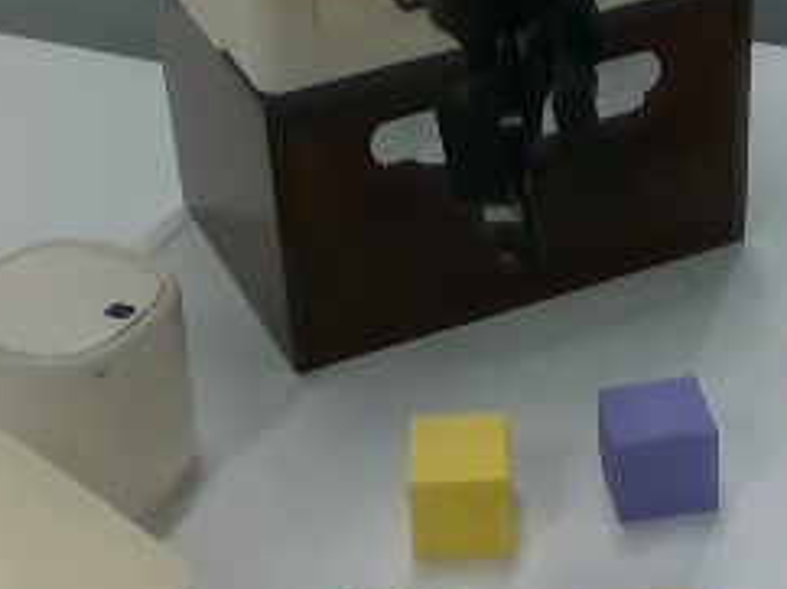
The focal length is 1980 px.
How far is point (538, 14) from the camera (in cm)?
91.8
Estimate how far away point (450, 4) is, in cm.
92.2
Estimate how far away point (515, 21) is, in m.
0.92
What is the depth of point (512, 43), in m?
0.93
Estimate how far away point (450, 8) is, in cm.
92.3
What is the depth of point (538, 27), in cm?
95.8
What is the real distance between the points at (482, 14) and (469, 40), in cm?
1.6
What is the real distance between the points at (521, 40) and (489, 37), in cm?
2.6
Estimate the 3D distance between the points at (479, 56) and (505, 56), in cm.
1.2
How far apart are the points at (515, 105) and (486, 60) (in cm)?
3.0
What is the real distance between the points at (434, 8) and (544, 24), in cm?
6.2
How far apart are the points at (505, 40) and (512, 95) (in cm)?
2.8
